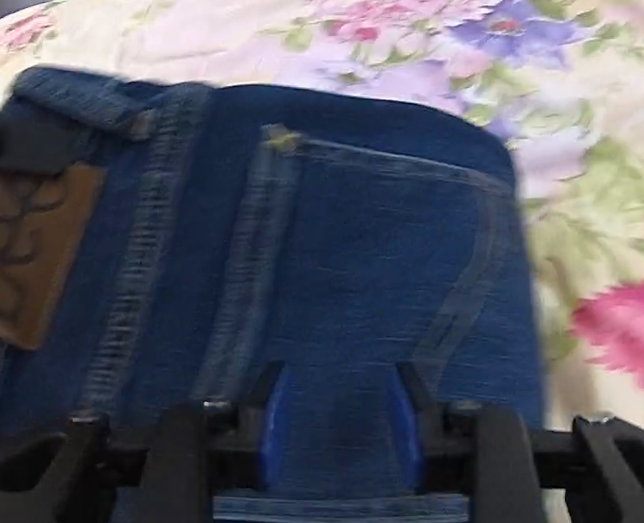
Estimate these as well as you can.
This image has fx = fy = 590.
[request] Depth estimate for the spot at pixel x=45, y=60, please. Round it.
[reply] About 63 cm from the camera.
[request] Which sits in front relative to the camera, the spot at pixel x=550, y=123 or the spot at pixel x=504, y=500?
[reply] The spot at pixel x=504, y=500 sits closer.
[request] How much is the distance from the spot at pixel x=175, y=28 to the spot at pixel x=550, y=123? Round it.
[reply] Somewhere around 41 cm.
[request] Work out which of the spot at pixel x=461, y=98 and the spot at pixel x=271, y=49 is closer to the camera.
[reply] The spot at pixel x=461, y=98.
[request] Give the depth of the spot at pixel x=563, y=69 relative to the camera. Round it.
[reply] I'd say 36 cm.
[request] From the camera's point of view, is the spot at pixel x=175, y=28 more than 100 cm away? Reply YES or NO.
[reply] NO.
